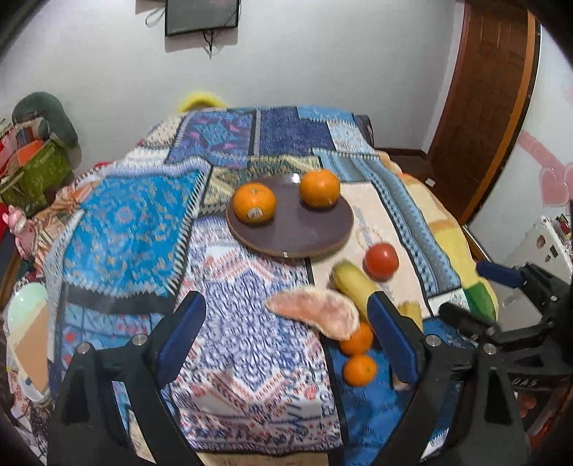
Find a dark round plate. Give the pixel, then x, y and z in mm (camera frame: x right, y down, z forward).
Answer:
(290,230), at (6, -3, 326)

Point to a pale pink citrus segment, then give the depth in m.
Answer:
[316,311], 0.219 m

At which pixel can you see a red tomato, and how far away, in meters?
(381, 256), 0.272 meters

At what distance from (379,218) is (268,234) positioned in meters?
0.198

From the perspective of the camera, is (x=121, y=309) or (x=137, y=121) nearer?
(x=121, y=309)

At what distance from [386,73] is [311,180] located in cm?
159.1

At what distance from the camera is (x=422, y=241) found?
1.123 ft

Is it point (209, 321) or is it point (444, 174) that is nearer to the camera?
point (209, 321)

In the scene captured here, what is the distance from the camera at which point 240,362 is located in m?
0.192

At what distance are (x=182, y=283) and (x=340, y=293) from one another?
7.55 inches

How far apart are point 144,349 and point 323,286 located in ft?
0.765

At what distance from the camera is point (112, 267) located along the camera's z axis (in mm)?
240

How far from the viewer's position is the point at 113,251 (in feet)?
0.821

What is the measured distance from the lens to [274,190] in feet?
1.265

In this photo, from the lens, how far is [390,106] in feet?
4.835

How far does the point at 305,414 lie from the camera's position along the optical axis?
0.508ft

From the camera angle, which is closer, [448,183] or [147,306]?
[147,306]

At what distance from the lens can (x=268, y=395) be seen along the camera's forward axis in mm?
170

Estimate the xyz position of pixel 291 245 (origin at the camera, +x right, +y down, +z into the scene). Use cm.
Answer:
(0.7, 1.6, 30.1)

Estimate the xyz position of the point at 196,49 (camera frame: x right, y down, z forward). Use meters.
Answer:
(-0.497, -1.011, 0.852)

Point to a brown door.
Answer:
(483, 106)

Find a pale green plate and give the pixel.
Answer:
(28, 307)
